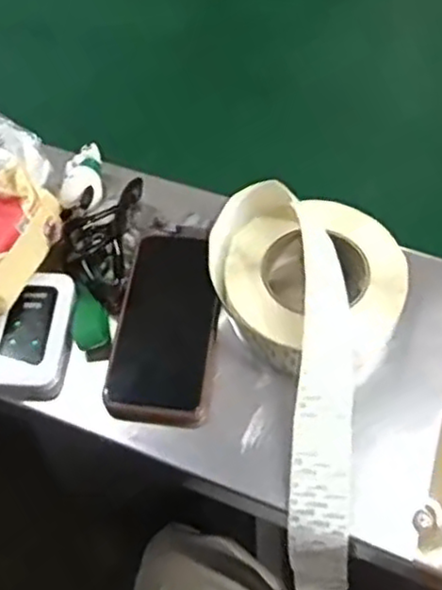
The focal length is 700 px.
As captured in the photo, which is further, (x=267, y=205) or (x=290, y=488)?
(x=267, y=205)

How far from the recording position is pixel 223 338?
1.856ft

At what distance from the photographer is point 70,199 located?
61.0 cm

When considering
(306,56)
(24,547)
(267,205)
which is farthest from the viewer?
(24,547)

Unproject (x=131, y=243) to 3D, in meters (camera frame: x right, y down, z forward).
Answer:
(-0.080, -0.046, 0.622)

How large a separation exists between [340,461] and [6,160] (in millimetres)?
374

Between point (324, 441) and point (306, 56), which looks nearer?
point (324, 441)

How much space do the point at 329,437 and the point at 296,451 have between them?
0.026 metres

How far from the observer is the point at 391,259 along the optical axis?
1.817 ft

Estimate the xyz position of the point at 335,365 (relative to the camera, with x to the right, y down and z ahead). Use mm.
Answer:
(81, 50, 510)

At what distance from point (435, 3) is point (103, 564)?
92.7cm

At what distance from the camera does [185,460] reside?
512 mm

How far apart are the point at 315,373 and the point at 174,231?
0.614 ft

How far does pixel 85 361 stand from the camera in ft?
1.857

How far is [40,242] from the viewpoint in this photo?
56.3cm

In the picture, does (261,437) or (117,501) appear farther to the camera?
(117,501)

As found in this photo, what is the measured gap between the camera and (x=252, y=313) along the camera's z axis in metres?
0.531

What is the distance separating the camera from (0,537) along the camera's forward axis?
1049mm

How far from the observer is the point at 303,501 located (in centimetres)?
49.0

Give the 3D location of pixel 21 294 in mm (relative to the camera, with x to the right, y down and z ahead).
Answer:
(-161, -1, 563)

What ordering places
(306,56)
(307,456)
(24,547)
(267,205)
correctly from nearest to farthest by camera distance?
(307,456), (267,205), (306,56), (24,547)

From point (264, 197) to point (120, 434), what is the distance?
0.214 metres

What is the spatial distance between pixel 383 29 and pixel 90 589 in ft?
2.953
